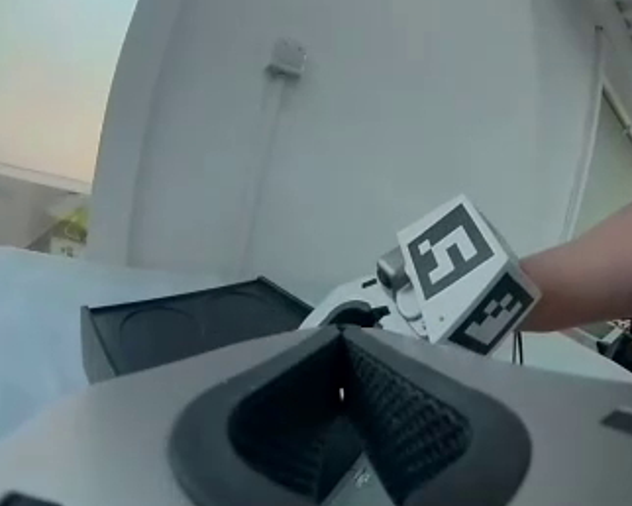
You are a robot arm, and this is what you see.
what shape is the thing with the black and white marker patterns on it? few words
Cube-like, with flat faces
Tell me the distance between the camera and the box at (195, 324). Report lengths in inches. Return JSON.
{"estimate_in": 12.9}
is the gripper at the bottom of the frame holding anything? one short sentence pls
I can't tell for sure, but a small greyish item is partly visible between its jaws.
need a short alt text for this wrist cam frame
Gripper view with an arm and marker cube
